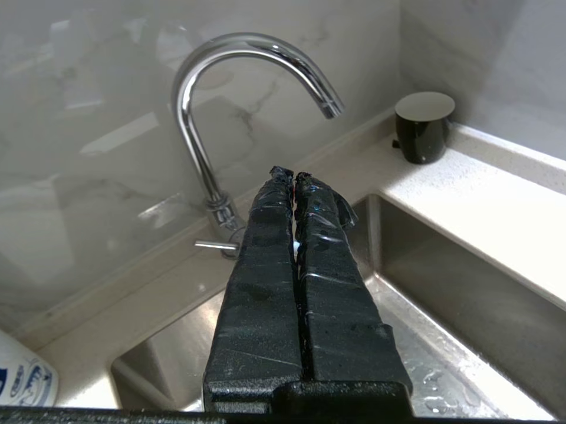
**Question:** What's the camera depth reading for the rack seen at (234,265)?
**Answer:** No rack in view, so I can't say.

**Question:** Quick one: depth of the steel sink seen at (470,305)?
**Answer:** The steel sink seen at (470,305) sits about 60.3 cm away.

